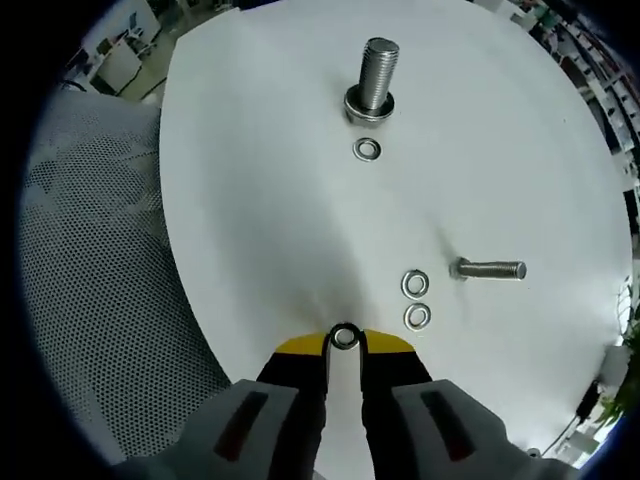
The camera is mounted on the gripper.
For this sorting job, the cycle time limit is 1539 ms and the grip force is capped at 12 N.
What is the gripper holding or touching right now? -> It is holding a small metal ring between its fingertips.
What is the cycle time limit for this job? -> 1539 ms
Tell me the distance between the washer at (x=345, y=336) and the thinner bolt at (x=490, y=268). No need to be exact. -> 10 centimeters
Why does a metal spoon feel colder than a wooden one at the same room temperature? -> Metal conducts heat away from your hand faster than wood does.
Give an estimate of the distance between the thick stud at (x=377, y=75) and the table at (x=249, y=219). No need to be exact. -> 12 centimeters
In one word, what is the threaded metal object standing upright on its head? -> Bolt
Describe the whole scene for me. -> A gripper with yellow-tipped fingers reaches over a white tabletop with a few metal bolts and rings on it. A grey mesh surface is on the left, and a cluttered room is visible around the edges.
